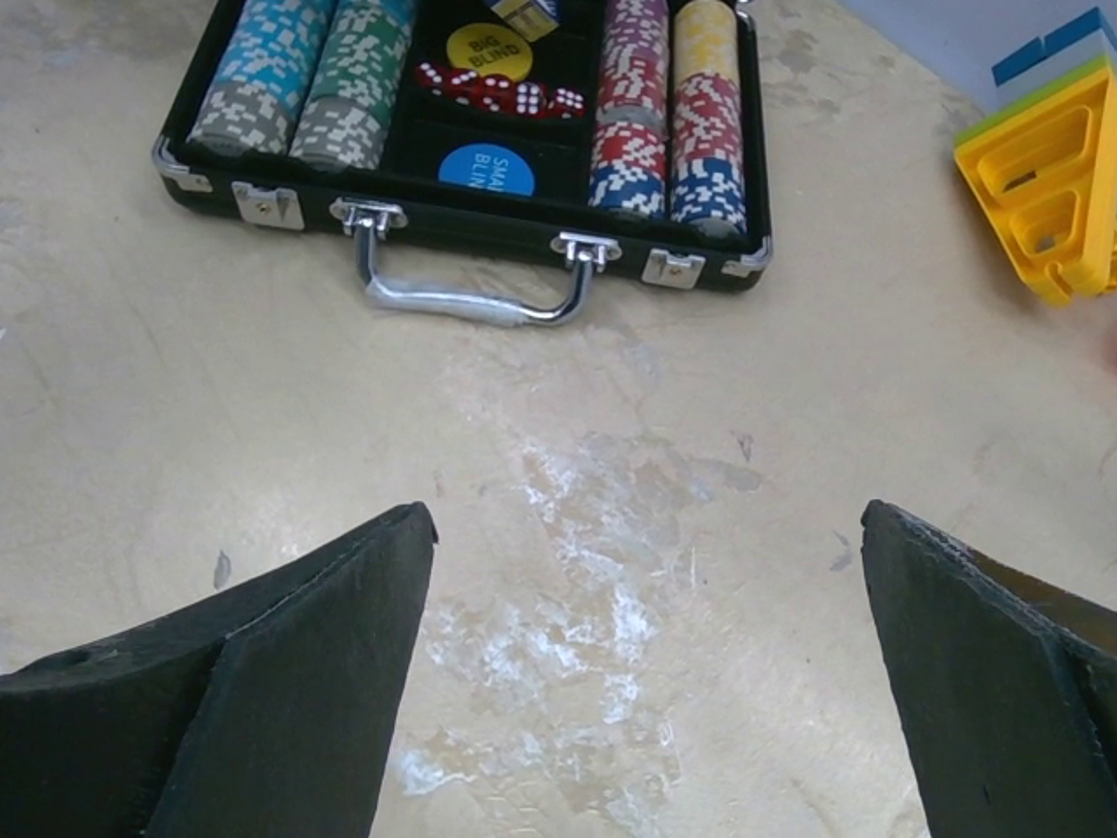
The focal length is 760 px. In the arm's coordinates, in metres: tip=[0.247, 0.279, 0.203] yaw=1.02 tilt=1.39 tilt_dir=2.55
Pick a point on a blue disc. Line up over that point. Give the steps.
Blue disc: at (486, 166)
Where the gripper would land: (553, 743)
Error right in the image ~ -0.059 m
Error up in the image ~ 0.279 m
Image right, in the arm's axes = (cos(yaw), sin(yaw)) = (cos(1.02), sin(1.02)) = (0.523, 0.852)
Image up, in the arm's axes = (-sin(yaw), cos(yaw)) = (-0.852, 0.523)
Move = error right * image right + error up * image up = -0.059 * (0.523, 0.852) + 0.279 * (-0.852, 0.523) = (-0.269, 0.096) m
Target = tip + move = (0.247, 0.279) + (-0.269, 0.096) = (-0.022, 0.375) m
Distance to move = sqrt((-0.269)**2 + 0.096**2) = 0.286 m
Already lined up (within 0.02 m)? 0.286 >= 0.02, so no
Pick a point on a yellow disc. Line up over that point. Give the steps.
Yellow disc: at (491, 51)
Where the gripper would land: (553, 743)
Error right in the image ~ -0.067 m
Error up in the image ~ 0.373 m
Image right, in the arm's axes = (cos(yaw), sin(yaw)) = (cos(1.02), sin(1.02)) = (0.523, 0.852)
Image up, in the arm's axes = (-sin(yaw), cos(yaw)) = (-0.852, 0.523)
Move = error right * image right + error up * image up = -0.067 * (0.523, 0.852) + 0.373 * (-0.852, 0.523) = (-0.353, 0.138) m
Target = tip + move = (0.247, 0.279) + (-0.353, 0.138) = (-0.106, 0.417) m
Distance to move = sqrt((-0.353)**2 + 0.138**2) = 0.379 m
Already lined up (within 0.02 m)? 0.379 >= 0.02, so no
